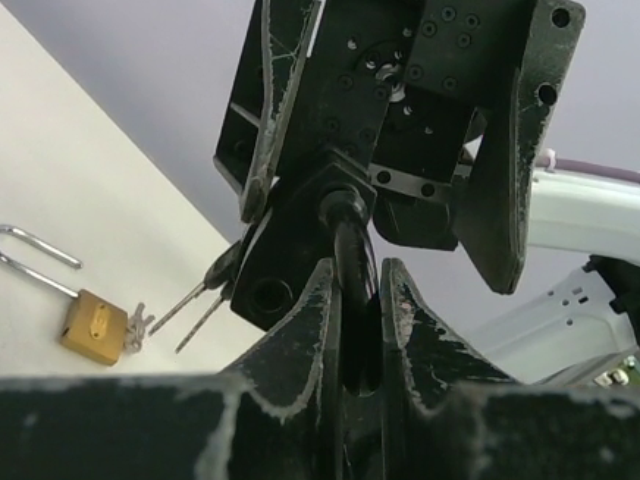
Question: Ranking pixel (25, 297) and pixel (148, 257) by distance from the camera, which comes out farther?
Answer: pixel (148, 257)

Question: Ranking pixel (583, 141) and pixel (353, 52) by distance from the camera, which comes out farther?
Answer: pixel (583, 141)

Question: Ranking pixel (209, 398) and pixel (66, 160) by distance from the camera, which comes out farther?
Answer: pixel (66, 160)

